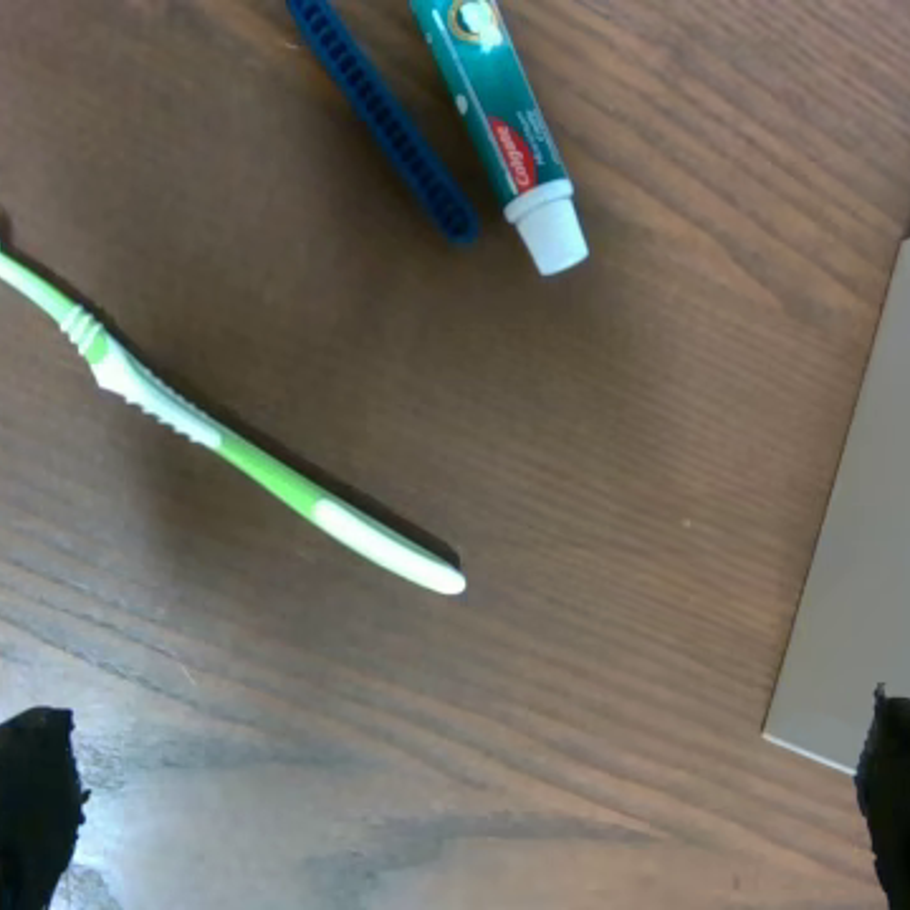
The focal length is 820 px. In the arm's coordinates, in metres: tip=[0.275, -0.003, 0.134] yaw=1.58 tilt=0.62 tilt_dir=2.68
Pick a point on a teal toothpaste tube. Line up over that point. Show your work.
Teal toothpaste tube: at (557, 228)
Spot straight below the gripper: (293, 617)
Error right in the image ≈ 0.072 m
Error up in the image ≈ 0.114 m
Image right, in the arm's axes = (cos(yaw), sin(yaw)) = (cos(1.58), sin(1.58)) = (-0.009, 1.000)
Image up, in the arm's axes = (-sin(yaw), cos(yaw)) = (-1.000, -0.009)
Move = error right × image right + error up × image up = 0.072 × (-0.009, 1.000) + 0.114 × (-1.000, -0.009) = (-0.115, 0.071) m
New position = tip + move = (0.275, -0.003) + (-0.115, 0.071) = (0.160, 0.068) m
Distance to move = √((-0.115)² + 0.071²) = 0.135 m
Lined up to begin with (within 0.02 m)? 0.135 ≥ 0.02, so no
